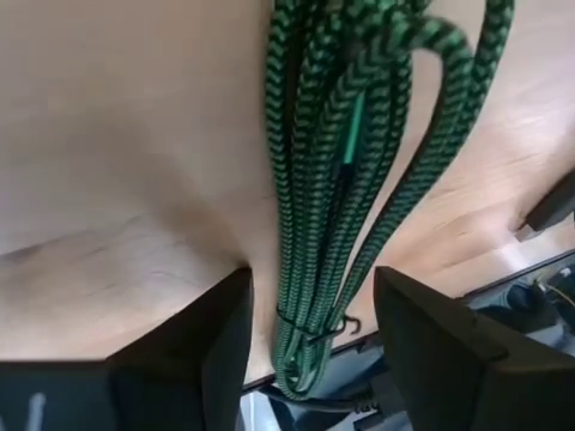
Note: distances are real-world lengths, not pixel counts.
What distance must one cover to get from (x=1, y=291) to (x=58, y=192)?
3.0 centimetres

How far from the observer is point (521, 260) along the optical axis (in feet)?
0.766

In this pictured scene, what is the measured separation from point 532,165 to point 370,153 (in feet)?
0.306

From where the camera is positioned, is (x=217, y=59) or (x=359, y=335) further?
(x=359, y=335)

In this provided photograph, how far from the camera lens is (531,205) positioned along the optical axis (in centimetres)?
16.6

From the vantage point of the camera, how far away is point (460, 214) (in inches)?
5.64

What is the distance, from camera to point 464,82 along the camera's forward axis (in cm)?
6.4

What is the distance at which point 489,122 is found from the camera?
103 mm

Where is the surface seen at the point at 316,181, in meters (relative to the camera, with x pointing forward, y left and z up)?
(0.076, -0.006, 0.007)

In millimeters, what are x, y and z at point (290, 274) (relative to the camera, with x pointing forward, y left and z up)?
(107, -1, -16)

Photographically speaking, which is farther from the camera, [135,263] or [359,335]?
[359,335]

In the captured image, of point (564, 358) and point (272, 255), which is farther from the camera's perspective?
point (272, 255)

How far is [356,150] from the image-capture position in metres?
0.075

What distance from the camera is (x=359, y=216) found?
0.087m

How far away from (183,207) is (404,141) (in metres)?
0.052

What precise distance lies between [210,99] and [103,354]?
94 millimetres

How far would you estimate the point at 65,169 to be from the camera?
6.3cm

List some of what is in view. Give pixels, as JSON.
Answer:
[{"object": "coiled green braided USB cable", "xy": [350, 108]}]
